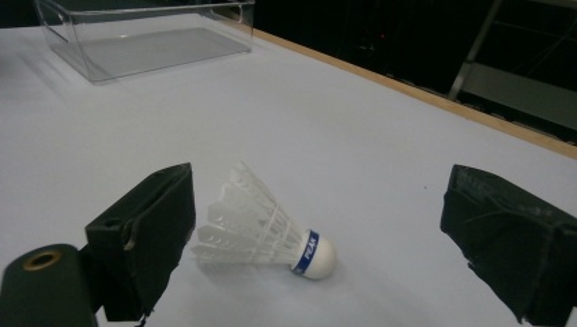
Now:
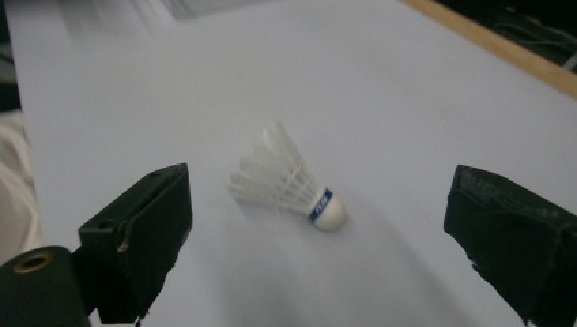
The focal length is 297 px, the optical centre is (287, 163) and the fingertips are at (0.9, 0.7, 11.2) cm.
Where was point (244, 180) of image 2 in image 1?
[215, 234]
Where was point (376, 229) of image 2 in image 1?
[368, 268]
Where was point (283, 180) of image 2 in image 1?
[262, 225]
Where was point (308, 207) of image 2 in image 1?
[295, 254]
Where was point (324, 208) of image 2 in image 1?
[314, 252]
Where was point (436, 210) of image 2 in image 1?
[416, 240]
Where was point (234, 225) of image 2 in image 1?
[204, 299]
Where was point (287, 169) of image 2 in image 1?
[265, 211]
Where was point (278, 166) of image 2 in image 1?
[254, 209]
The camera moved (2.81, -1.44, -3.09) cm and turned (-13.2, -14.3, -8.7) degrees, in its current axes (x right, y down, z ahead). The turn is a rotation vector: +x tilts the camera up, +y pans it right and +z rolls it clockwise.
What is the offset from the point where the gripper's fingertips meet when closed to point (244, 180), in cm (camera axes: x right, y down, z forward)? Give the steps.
Match in image 1: (215, 234)
Lens distortion: small
Without the rotation = (215, 234) rotated by (13.2, 14.3, 8.7) degrees = (287, 158)
Parallax in x = 287 - 244 = 43 px
Pixels from centre = 287 - 287 = 0 px
Depth = (focal length × move right - pixels from centre × move ahead) / parallax = (297 × 2.81 - 0 × (-3.09)) / 43 = (834.57 - 0) / 43 = 834.57 / 43 = 19.4 cm
Right of the camera = (x - centre x) × depth / focal length = (244 - 287) × 19.4 / 297 = -2.8 cm
Down from the camera = (y - centre y) × depth / focal length = (180 - 163) × 19.4 / 297 = 1.1 cm
From the fingertips = (right, down, depth) - fingertips = (-2.8, 1.1, 19.4) - (0.9, 0.7, 11.2) = (-3.7, 0.4, 8.2) cm
Between the fingers? no
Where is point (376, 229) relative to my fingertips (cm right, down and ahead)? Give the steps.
Match in image 1: (368, 268)
Lens distortion: small
Without the rotation = (368, 268) rotated by (13.2, 14.3, 8.7) degrees = (434, 219)
Parallax in x = 434 - 376 = 58 px
Pixels from centre = 434 - 287 = 147 px
Depth = (focal length × move right - pixels from centre × move ahead) / parallax = (297 × 2.81 - 147 × (-3.09)) / 58 = (834.57 - (-454.23)) / 58 = 1288.8 / 58 = 22.2 cm
Right of the camera = (x - centre x) × depth / focal length = (376 - 287) × 22.2 / 297 = 6.7 cm
Down from the camera = (y - centre y) × depth / focal length = (229 - 163) × 22.2 / 297 = 4.9 cm
From the fingertips = (right, down, depth) - fingertips = (6.7, 4.9, 22.2) - (0.9, 0.7, 11.2) = (5.8, 4.2, 11.0) cm
Between the fingers? no
